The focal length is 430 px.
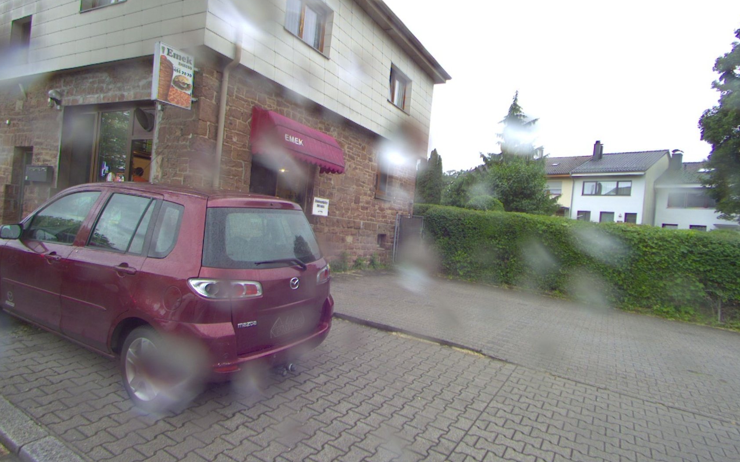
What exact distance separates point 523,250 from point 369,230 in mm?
4406

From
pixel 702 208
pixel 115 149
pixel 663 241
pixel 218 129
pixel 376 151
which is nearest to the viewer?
pixel 218 129

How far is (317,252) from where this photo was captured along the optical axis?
3687 mm

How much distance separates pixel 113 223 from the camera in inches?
137

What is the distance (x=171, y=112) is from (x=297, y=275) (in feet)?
19.4

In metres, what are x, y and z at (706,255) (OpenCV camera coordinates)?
(8.00, 0.55, 10.18)

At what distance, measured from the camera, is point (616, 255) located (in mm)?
11003

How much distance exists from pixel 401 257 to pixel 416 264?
1.91 feet

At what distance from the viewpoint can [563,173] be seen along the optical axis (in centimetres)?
4050

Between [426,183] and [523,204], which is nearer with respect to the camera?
[523,204]

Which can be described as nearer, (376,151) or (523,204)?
(376,151)

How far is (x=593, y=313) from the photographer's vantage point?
961cm

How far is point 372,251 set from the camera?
13.0 m

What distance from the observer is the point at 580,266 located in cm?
1133

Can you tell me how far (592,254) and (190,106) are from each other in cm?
1000

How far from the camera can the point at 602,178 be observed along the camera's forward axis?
38680 millimetres

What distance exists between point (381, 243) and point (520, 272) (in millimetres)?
4280

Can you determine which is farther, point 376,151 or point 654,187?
point 654,187

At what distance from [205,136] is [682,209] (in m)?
41.9

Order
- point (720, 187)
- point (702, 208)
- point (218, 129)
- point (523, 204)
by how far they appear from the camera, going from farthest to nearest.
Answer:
point (702, 208) → point (720, 187) → point (523, 204) → point (218, 129)

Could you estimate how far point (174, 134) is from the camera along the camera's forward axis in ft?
25.5

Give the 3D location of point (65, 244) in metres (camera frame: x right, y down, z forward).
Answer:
(-2.39, 0.10, 3.43)

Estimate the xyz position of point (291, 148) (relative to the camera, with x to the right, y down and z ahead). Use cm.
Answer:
(-151, -154, 842)
